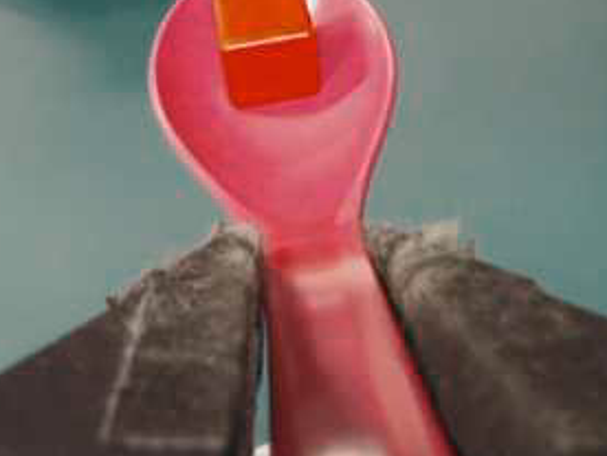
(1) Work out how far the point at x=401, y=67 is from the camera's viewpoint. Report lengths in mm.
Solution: Looks like 515 millimetres.
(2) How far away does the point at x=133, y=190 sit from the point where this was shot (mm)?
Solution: The camera is 490 millimetres from the point at x=133, y=190.
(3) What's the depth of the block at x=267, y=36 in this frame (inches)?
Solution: The camera is 7.1 inches from the block at x=267, y=36.
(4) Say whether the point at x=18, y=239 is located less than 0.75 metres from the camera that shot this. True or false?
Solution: true
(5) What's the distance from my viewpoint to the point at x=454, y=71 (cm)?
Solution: Close to 50.9 centimetres.
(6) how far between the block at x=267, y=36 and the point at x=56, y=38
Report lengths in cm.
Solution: The distance is about 38.6 centimetres.
